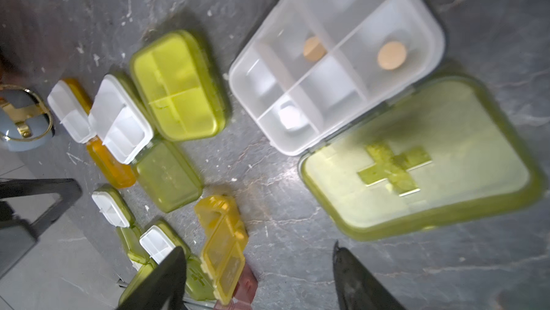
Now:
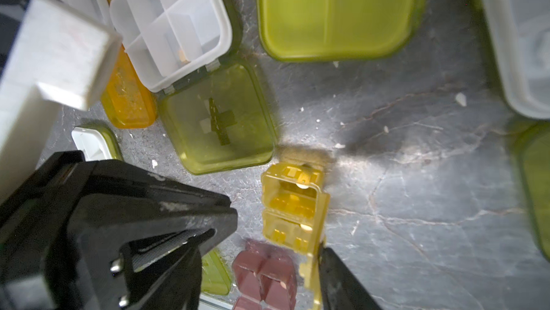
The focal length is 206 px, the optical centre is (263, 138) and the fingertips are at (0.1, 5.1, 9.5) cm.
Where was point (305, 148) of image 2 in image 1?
[219, 184]
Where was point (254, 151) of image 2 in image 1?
[194, 190]
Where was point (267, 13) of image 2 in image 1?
[158, 120]
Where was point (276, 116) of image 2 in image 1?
[196, 166]
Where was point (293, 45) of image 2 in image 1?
[179, 133]
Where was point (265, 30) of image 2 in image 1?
[162, 127]
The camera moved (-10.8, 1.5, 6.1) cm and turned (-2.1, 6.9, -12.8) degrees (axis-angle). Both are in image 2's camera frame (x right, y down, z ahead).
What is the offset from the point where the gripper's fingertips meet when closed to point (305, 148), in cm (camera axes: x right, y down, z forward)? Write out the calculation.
Same point in image 1: (219, 184)
Lens distortion: small
With the camera's turn undone = (219, 184) rotated by (2.1, -6.9, 12.8) degrees = (184, 164)
Shift in x = 184 - 305 = -121 px
Pixels from centre = 184 - 263 = -79 px
Depth = (focal length * move right - pixels from centre * move ahead) / shift = (206 * (-10.8) - (-79) * 6.1) / (-121) = (-2224.8 - (-481.9)) / (-121) = -1742.9 / (-121) = 14.4 cm
Right of the camera = (x - centre x) * depth / focal length = (305 - 263) * 14.4 / 206 = 2.9 cm
Down from the camera = (y - centre y) * depth / focal length = (148 - 138) * 14.4 / 206 = 0.7 cm
From the fingertips = (right, down, depth) - fingertips = (2.9, 0.7, 14.4) - (0.1, 5.1, 9.5) = (2.8, -4.4, 4.9) cm
Between the fingers? no
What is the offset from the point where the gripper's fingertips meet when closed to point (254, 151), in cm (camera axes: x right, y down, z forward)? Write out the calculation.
Same point in image 1: (194, 190)
Lens distortion: small
With the camera's turn undone = (194, 190) rotated by (2.1, -6.9, 12.8) degrees = (156, 165)
Shift in x = 156 - 254 = -98 px
Pixels from centre = 156 - 263 = -107 px
Depth = (focal length * move right - pixels from centre * move ahead) / shift = (206 * (-10.8) - (-107) * 6.1) / (-98) = (-2224.8 - (-652.7)) / (-98) = -1572.1 / (-98) = 16.0 cm
Right of the camera = (x - centre x) * depth / focal length = (254 - 263) * 16.0 / 206 = -0.7 cm
Down from the camera = (y - centre y) * depth / focal length = (151 - 138) * 16.0 / 206 = 1.0 cm
From the fingertips = (right, down, depth) - fingertips = (-0.7, 1.0, 16.0) - (0.1, 5.1, 9.5) = (-0.8, -4.1, 6.5) cm
Between the fingers? no
